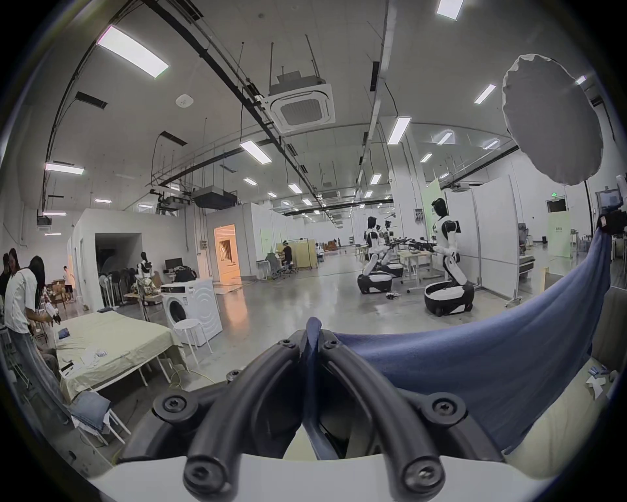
Please verify whether the lens is less than 3 metres from the white stool @ (x=189, y=326).
A. Yes
B. No

A.

How far is the washing machine @ (x=192, y=305) to the spot at (x=349, y=101)?
A. 2.93 metres
B. 6.23 metres

B.

Between the spot at (x=414, y=313) and the spot at (x=349, y=101), how much farther out is the latter?
A. 0.51 metres
B. 0.99 metres
C. 1.92 metres

C.

What distance is the washing machine @ (x=192, y=305) from the camera at?
A. 1.95 metres
B. 1.28 metres

A.

